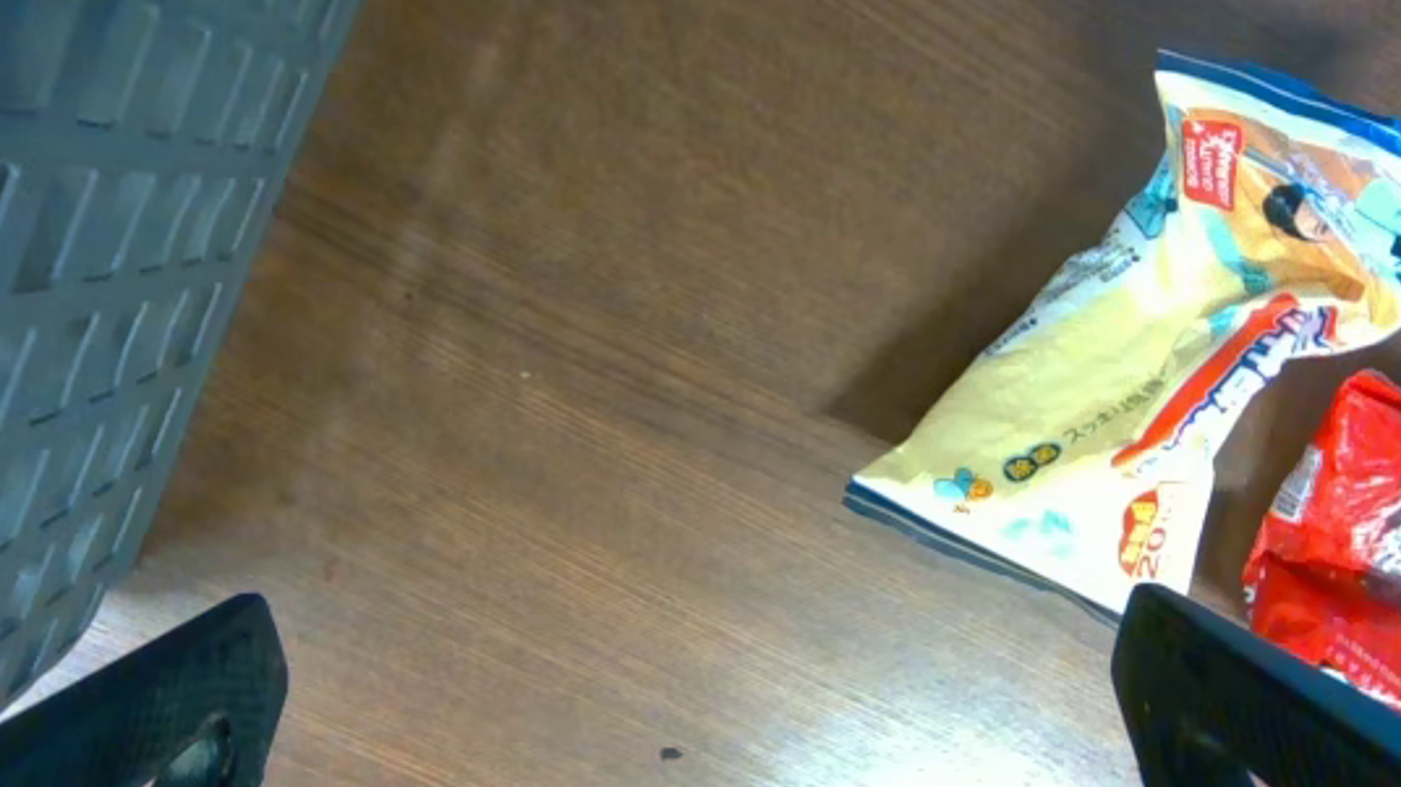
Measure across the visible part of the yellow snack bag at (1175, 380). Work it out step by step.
Real span ≈ 17.3 cm
Endpoints: (1036, 573), (1368, 116)
Span in the image = √((1368 − 1036)² + (573 − 116)²) = 565 px
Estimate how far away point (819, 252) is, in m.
0.32
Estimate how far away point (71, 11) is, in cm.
14.9
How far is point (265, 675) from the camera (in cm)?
9.3
